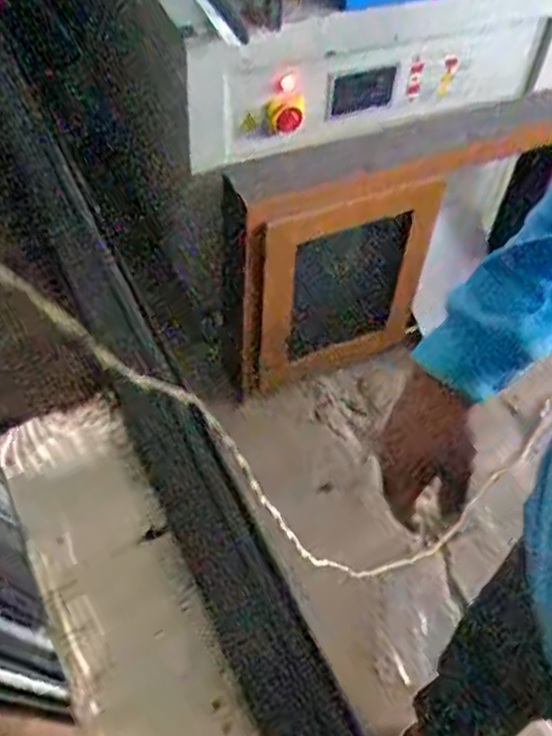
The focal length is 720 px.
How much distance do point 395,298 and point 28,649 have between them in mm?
1189

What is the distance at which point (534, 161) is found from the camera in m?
1.68

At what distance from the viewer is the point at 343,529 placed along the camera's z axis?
1.56 meters

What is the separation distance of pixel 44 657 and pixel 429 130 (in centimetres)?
126.9

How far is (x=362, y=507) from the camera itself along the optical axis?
5.191ft

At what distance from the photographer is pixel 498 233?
69.28 inches

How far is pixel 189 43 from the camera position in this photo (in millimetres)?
1259

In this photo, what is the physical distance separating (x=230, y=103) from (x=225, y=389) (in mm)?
588

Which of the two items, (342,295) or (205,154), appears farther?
(342,295)

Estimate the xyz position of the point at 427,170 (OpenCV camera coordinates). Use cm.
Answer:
(32.9, -42.9, 156.0)

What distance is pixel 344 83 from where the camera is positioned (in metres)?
1.38

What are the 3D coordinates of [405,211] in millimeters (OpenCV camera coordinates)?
(282, -342, 1568)

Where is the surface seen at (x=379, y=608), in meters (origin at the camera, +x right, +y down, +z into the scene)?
(0.200, 0.462, 1.414)

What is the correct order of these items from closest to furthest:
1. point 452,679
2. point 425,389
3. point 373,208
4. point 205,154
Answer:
point 452,679 < point 205,154 < point 373,208 < point 425,389

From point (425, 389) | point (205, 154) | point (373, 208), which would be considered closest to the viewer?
point (205, 154)

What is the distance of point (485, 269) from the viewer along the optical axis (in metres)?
0.55

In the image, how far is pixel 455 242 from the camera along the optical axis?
1698 mm

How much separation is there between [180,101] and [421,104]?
551 mm

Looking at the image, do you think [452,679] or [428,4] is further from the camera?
[428,4]

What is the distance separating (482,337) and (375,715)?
987 mm

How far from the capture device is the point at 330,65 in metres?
1.33

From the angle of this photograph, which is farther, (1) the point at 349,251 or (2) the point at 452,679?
(1) the point at 349,251

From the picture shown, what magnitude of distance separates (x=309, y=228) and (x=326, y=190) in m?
0.09
